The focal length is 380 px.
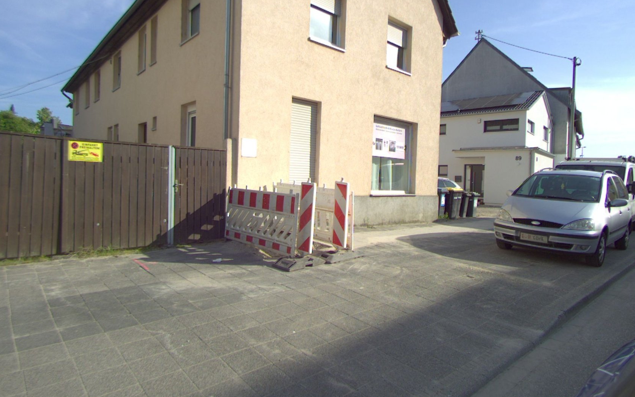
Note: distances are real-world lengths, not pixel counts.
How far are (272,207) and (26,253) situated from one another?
3.57 metres

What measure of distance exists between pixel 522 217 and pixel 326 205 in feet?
13.4

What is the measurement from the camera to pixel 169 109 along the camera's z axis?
10.2 m

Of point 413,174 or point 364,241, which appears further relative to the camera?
point 413,174

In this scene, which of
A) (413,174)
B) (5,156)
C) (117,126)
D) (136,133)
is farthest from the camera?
(117,126)

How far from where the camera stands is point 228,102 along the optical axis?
24.9 ft

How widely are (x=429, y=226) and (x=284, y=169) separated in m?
4.83

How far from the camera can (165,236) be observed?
654cm

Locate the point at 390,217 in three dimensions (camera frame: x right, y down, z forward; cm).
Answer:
(204, 51, 1064)

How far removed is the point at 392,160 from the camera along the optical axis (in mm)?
11103

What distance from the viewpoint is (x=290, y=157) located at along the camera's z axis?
8.29 metres

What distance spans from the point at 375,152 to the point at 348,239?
11.5 ft

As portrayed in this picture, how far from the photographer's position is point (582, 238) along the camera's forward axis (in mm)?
6505

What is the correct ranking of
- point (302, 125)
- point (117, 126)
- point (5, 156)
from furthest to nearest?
point (117, 126)
point (302, 125)
point (5, 156)

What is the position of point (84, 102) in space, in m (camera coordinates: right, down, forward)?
(-12.32, -4.89, 19.40)

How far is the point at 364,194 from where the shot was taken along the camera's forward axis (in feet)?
32.3

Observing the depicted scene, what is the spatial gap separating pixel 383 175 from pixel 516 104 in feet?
50.8

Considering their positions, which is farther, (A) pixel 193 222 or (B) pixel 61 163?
(A) pixel 193 222

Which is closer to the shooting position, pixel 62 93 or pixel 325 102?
pixel 325 102

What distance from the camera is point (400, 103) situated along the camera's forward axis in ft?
35.1

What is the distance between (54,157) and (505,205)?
7.96m

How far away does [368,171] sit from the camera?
32.6ft

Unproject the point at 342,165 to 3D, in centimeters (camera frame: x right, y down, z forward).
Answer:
(61, -80, 929)
